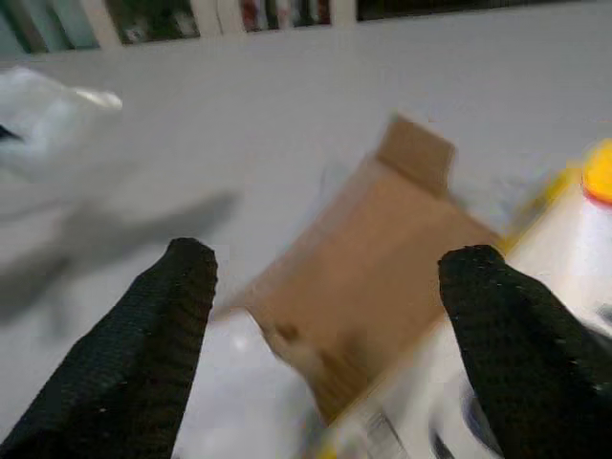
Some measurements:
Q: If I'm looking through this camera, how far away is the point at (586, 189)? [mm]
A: 157 mm
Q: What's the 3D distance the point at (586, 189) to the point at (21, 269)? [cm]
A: 31.3 cm
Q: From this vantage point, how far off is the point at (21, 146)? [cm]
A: 17.3 cm
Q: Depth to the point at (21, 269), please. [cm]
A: 25.0 cm
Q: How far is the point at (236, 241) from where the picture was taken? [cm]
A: 24.5 cm
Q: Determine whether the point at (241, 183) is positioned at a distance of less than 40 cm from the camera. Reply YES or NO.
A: YES
